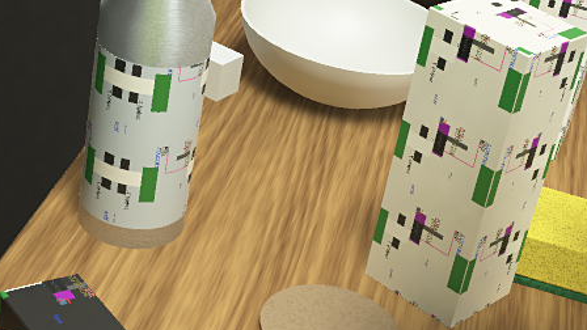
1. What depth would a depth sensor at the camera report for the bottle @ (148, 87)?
approx. 75.7 cm
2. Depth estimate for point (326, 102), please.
approx. 100.9 cm
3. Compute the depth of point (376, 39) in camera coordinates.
approx. 111.0 cm
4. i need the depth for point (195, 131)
approx. 79.8 cm
